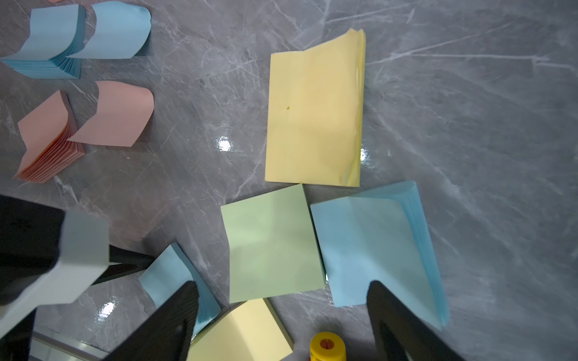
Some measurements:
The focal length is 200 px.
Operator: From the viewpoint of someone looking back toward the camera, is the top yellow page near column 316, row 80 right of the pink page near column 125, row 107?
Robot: no
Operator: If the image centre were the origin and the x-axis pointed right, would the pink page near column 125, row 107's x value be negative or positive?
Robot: negative
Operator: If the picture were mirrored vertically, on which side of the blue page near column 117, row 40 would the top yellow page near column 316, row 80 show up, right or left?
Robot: right
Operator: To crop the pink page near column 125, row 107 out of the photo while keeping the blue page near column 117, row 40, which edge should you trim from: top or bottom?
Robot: bottom
